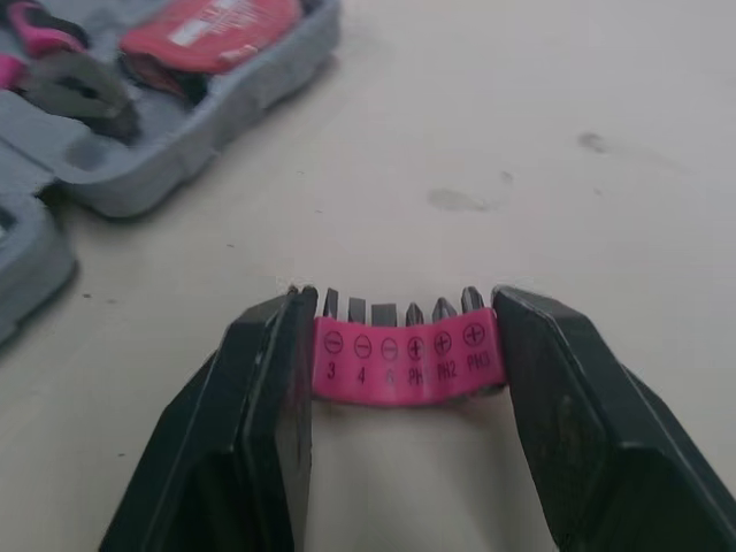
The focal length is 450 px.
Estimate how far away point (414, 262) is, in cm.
10.8
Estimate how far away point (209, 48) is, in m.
0.138
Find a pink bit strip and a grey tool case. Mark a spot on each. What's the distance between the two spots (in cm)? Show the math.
Pink bit strip: at (443, 361), depth ≈ 9.6 cm
Grey tool case: at (121, 181), depth ≈ 11.5 cm
Offset across the image ≈ 9.1 cm
Depth offset = 11.5 − 9.6 = 1.9 cm
Straight-line distance = √(offset across the image² + depth offset²) = √(9.1² + 1.9²) = 9.3 cm
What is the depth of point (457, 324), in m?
0.097
